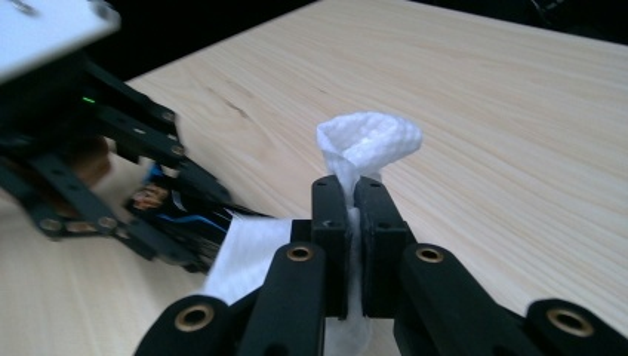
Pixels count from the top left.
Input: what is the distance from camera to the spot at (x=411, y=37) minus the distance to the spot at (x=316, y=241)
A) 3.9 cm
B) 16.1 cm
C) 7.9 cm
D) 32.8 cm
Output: D)
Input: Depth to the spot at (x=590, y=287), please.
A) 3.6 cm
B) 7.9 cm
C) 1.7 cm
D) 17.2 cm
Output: D)
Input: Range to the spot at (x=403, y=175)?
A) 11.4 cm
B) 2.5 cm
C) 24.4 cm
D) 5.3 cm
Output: C)
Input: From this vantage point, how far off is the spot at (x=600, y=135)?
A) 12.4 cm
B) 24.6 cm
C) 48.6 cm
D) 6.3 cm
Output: B)
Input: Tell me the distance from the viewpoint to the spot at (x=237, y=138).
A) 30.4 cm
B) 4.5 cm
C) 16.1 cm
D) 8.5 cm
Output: A)
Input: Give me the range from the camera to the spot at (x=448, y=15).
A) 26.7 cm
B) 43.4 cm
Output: B)
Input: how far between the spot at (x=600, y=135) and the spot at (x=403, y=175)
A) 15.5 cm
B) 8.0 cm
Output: A)
